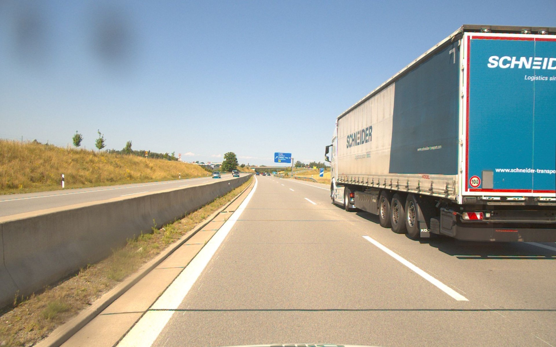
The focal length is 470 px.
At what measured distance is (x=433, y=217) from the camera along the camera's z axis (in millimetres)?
9897

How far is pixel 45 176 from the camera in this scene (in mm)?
40588

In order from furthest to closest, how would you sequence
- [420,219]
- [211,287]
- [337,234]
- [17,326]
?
[337,234], [420,219], [211,287], [17,326]

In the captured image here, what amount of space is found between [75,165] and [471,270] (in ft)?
164

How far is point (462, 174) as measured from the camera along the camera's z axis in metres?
7.98

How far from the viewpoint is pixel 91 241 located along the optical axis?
24.7 feet

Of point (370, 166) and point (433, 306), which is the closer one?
point (433, 306)

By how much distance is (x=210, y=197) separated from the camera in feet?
73.9

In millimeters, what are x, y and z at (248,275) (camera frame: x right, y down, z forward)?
(-512, 1493, 6998)

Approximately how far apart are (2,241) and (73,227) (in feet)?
5.99

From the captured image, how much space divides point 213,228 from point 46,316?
8.47 meters

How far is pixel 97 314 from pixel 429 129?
7.37 m

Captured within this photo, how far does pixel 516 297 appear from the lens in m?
5.86

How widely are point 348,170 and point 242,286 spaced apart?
43.4ft

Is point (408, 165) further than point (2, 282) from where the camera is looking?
Yes

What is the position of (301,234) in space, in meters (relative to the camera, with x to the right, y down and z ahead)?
(0.47, 1.53, 11.82)

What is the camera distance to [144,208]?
1104 cm

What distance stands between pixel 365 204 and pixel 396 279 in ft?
31.1

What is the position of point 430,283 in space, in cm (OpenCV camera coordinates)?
(207, 151, 656)

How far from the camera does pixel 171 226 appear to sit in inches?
488

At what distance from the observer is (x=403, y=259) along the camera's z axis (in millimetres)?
8472

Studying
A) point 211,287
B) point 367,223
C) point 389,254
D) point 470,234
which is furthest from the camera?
point 367,223

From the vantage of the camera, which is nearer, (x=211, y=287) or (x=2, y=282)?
(x=2, y=282)
